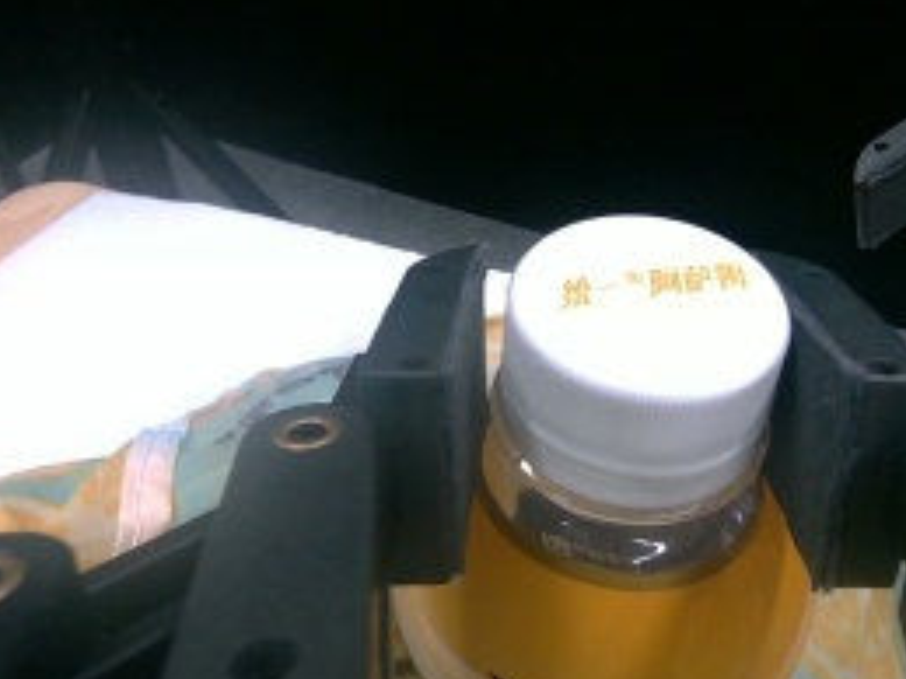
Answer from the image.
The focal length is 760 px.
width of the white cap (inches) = 1
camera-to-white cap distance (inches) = 3
